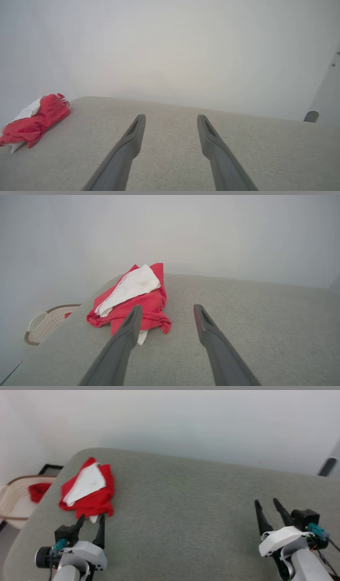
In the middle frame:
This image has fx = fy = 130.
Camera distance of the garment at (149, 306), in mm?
~235 millimeters
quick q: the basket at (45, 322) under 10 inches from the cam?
no
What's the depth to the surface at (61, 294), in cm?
~73 centimeters
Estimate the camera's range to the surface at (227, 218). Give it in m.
~0.51 meters
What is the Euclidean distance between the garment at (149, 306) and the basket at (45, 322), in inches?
~28 inches
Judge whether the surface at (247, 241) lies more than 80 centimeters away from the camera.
no
